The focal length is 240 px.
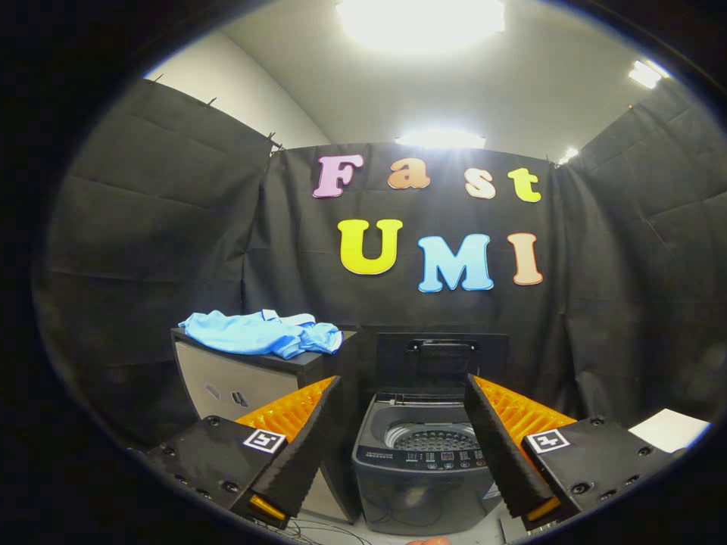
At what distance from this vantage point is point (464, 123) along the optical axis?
6.339ft

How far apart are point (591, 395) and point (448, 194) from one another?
4.512 feet

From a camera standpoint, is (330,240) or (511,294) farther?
(330,240)

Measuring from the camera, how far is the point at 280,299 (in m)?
1.209

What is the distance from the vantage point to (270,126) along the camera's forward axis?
1449mm

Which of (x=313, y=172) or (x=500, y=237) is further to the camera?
(x=313, y=172)

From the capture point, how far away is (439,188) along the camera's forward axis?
47.84 inches

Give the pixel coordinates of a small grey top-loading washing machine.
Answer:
(423, 473)

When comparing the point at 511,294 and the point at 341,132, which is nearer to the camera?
the point at 511,294

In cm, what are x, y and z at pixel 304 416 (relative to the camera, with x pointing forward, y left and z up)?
(9.4, 3.2, -7.7)

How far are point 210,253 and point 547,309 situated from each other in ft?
5.746

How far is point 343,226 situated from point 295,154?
2.314ft

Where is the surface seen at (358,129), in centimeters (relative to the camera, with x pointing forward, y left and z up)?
(234.9, 15.0, 187.1)

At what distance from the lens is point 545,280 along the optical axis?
1008 mm

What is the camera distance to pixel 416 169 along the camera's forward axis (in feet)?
4.154

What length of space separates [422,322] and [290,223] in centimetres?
91.8

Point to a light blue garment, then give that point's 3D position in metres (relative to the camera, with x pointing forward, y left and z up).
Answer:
[261,334], at (0.410, 0.193, -0.127)

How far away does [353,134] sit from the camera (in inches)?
96.21

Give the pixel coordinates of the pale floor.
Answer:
[329, 529]

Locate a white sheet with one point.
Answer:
[670, 428]

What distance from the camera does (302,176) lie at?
1.328m

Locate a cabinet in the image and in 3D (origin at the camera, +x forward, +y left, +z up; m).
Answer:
[221,387], at (0.384, 0.312, -0.263)

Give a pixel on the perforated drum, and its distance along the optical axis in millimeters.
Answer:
(429,438), 499 millimeters
